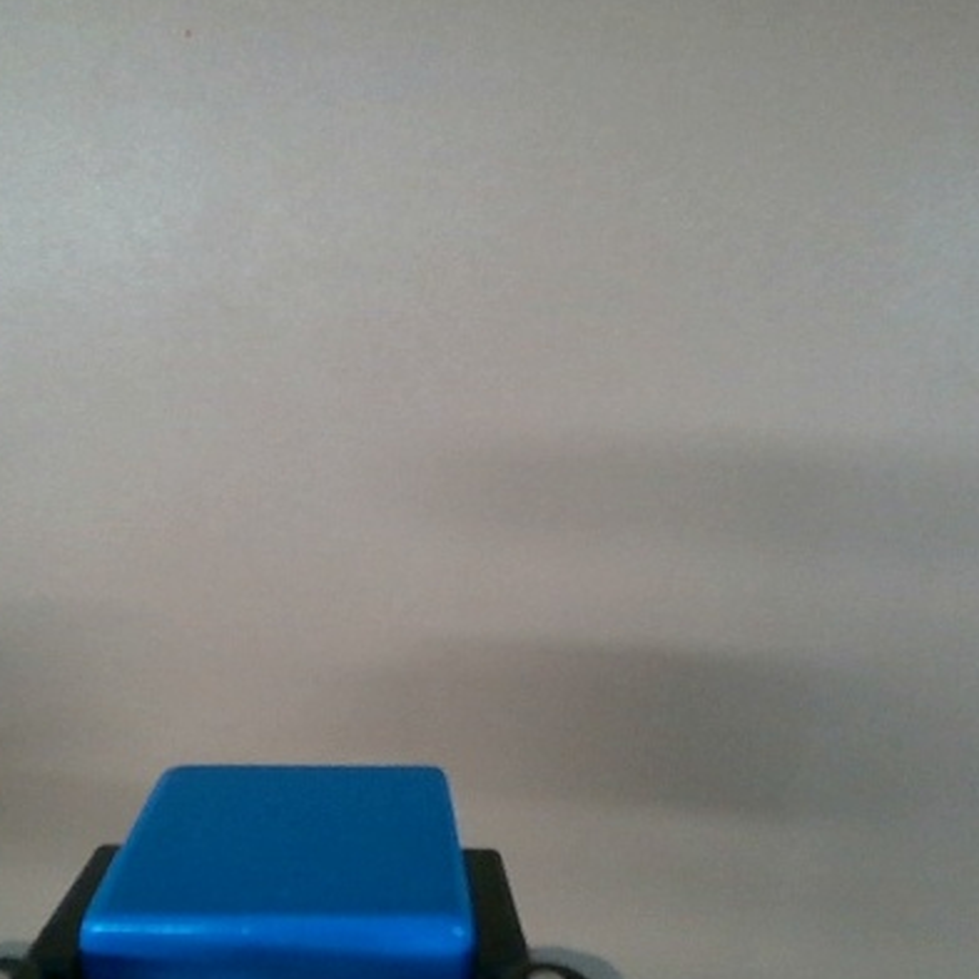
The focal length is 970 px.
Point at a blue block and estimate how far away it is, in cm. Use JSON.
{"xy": [275, 940], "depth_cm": 12.3}
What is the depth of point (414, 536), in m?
0.333
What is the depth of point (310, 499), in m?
0.333
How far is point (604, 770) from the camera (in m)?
0.345
